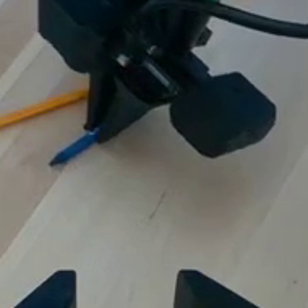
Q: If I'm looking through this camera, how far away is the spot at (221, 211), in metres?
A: Maybe 0.372 metres.
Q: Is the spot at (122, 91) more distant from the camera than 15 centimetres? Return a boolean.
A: True
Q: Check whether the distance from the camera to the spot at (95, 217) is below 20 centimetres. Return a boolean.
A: False
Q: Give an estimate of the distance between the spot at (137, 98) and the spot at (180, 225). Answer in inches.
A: Roughly 3.7 inches.
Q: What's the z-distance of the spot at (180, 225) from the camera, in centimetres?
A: 36.8 centimetres or so.
